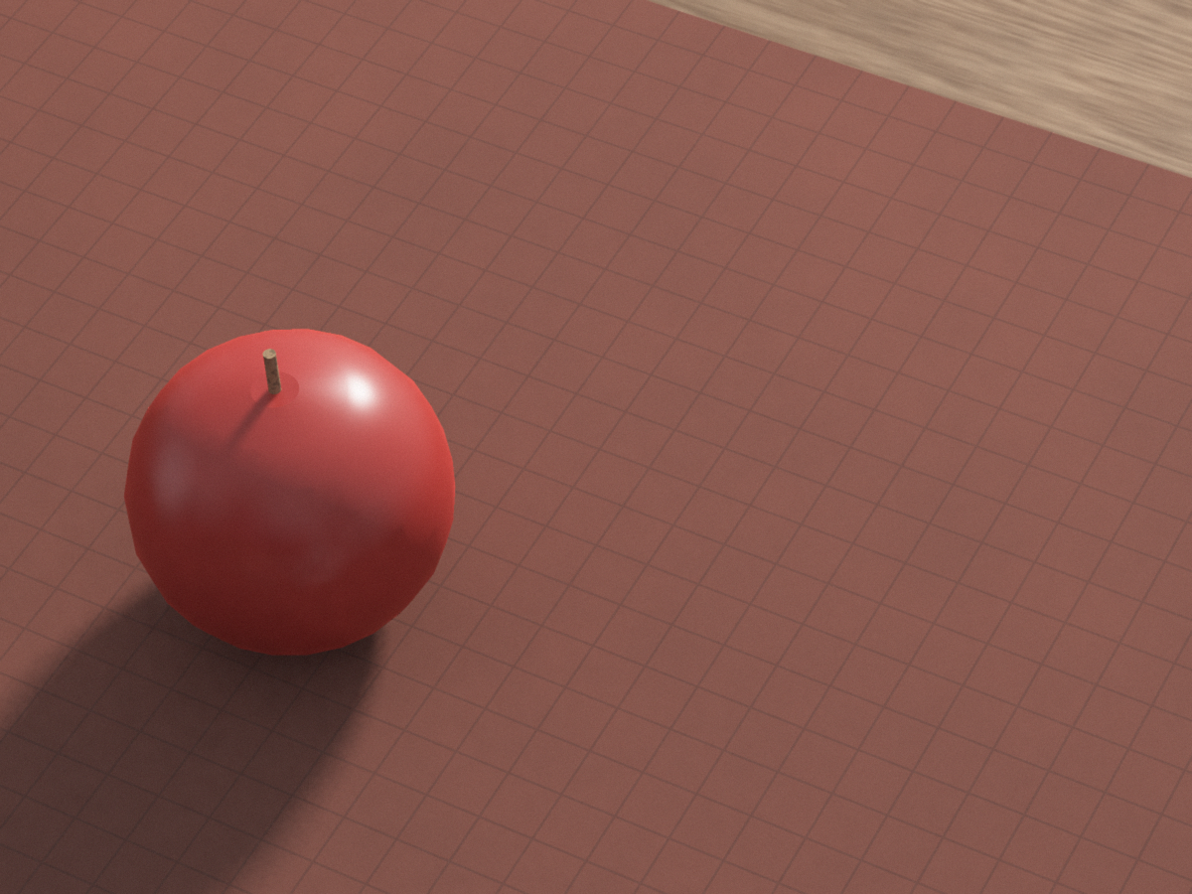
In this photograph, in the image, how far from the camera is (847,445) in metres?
0.796

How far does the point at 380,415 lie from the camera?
0.733m

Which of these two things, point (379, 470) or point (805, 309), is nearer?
point (379, 470)

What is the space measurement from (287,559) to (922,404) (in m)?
0.153

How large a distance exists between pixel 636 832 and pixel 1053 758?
0.271ft

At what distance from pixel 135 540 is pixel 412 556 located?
0.181ft

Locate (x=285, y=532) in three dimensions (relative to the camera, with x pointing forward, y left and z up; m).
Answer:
(0.722, 0.059, -0.016)

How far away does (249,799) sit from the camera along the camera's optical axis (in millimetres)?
742

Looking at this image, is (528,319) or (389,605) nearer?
(389,605)

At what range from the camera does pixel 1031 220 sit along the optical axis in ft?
2.747

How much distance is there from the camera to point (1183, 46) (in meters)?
2.038

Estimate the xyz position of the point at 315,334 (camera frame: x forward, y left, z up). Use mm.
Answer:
(748, 55, 22)

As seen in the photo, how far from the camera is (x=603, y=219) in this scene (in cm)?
84.3

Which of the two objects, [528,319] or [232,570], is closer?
[232,570]

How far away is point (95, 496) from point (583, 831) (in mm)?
135

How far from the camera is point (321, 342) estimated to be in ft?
2.443

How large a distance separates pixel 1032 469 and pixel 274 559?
0.166 m

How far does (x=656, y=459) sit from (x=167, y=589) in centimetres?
11.3

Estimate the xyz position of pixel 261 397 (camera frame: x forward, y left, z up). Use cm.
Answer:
(73.0, 6.4, 0.9)

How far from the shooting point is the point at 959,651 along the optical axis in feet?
2.489

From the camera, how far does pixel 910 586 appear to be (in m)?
0.770
